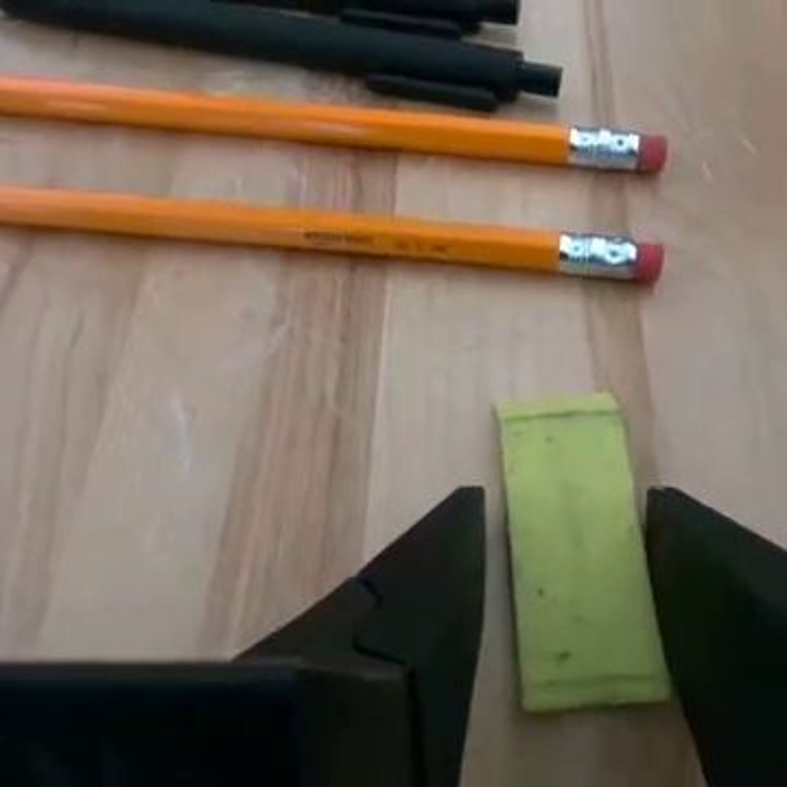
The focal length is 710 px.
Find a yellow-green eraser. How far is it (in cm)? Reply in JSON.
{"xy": [584, 604], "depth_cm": 10.0}
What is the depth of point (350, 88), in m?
0.135
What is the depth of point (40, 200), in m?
0.114
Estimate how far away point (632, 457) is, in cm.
10.8
